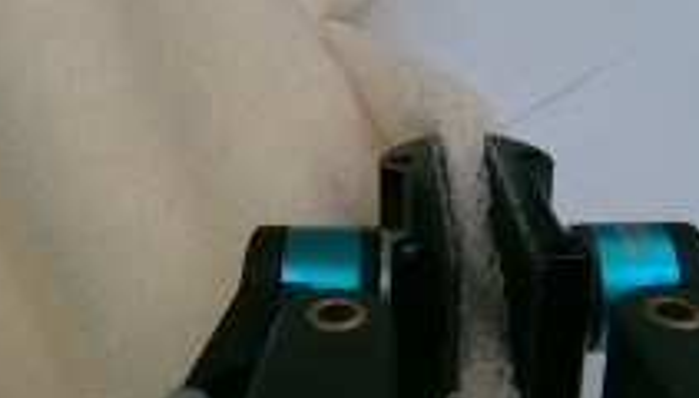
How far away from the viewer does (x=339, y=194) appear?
133 mm

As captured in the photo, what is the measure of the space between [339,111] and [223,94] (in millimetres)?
23

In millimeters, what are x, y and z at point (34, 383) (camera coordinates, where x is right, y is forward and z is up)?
(-77, 182, -45)

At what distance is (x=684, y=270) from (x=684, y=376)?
2.0 cm

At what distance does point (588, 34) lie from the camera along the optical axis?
26.7 cm

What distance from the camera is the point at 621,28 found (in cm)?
26.7

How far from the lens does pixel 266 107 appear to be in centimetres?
14.2

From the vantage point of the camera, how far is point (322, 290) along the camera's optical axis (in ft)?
0.243

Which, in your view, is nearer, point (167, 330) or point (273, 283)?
point (273, 283)

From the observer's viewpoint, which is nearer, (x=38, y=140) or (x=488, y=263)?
(x=488, y=263)

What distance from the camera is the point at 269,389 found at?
0.060 m

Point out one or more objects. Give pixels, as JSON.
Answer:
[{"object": "towel", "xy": [14, 187]}]

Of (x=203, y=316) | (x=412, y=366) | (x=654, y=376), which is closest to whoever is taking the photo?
(x=654, y=376)

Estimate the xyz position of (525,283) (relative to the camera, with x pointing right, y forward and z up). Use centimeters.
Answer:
(2.0, 8.1, -0.9)

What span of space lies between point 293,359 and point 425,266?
21 mm

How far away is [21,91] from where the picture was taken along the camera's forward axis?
0.168 meters

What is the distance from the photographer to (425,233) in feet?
0.274

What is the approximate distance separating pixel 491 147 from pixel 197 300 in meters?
0.059
